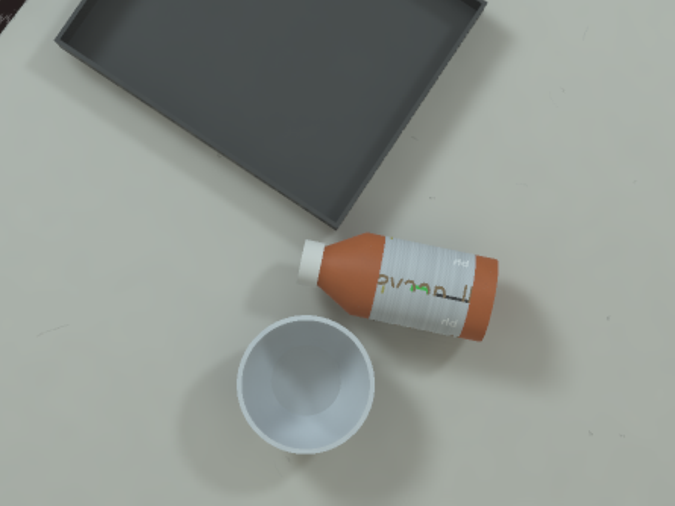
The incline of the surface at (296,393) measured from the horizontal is 0°.
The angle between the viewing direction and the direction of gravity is 3°.
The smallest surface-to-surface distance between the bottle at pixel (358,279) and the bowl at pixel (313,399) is 1 centimeter.
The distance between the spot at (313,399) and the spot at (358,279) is 10 centimeters.
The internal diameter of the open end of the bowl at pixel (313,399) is 8 centimeters.
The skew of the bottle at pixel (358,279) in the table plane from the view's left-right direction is 12°.
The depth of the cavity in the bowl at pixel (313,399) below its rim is 4 centimeters.
